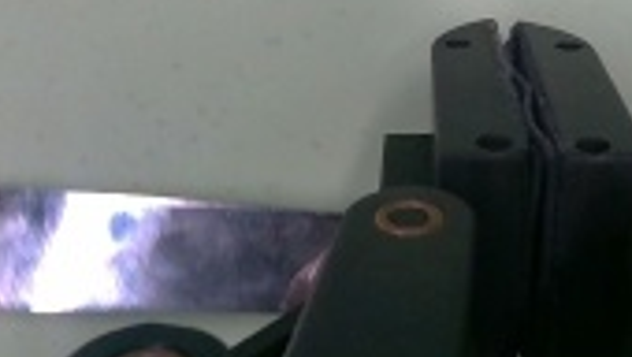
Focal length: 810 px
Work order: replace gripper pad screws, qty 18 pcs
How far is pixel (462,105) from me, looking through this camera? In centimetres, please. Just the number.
8.4

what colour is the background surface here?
It's a light grey, close to off-white.

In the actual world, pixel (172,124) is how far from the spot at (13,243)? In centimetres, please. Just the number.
2.7

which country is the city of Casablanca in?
Morocco

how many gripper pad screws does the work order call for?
It calls for 18 pcs.

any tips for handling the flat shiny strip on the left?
Grip it gently by its flat faces and keep clear of the edges in case they're sharp.

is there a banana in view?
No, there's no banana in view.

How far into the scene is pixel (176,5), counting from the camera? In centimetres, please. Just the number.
11.4

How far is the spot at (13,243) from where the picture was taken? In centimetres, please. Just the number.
11.7

